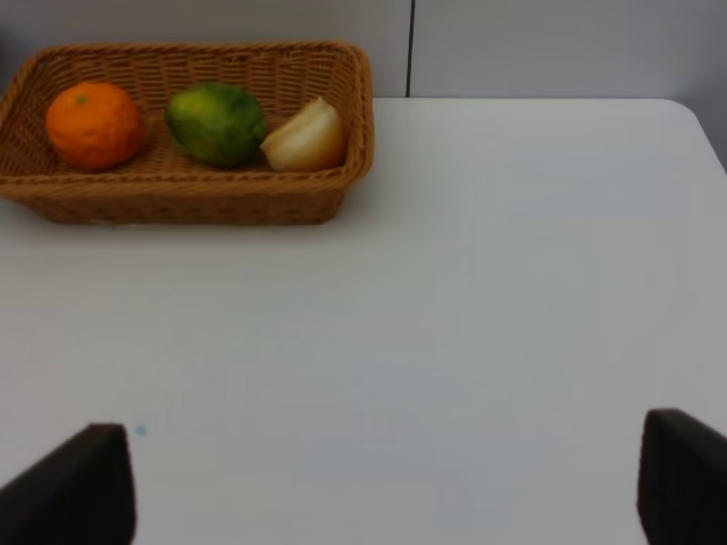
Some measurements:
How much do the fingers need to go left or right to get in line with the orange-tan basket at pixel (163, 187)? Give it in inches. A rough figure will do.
6 inches left.
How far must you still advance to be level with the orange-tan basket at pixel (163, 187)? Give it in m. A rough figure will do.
~0.37 metres.
